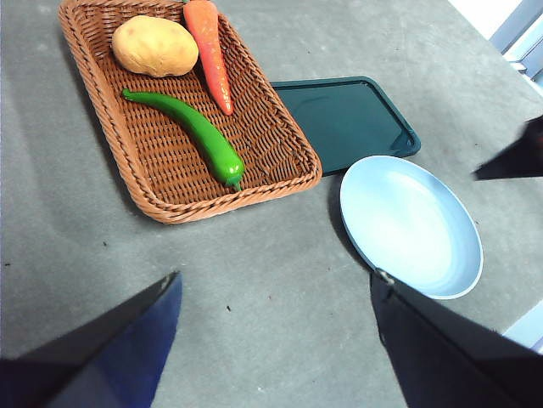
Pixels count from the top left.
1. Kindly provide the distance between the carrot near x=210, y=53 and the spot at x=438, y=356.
17.3 inches.
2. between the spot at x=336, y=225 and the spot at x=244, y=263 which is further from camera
The spot at x=336, y=225.
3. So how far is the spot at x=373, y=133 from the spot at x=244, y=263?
12.1 inches.
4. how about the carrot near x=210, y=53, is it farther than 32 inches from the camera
Nope.
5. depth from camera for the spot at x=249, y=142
17.8 inches.
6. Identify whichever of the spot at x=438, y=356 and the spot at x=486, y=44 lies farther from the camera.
The spot at x=486, y=44.
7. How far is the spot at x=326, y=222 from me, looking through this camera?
17.7 inches.
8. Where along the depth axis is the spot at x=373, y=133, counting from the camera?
22.6 inches.
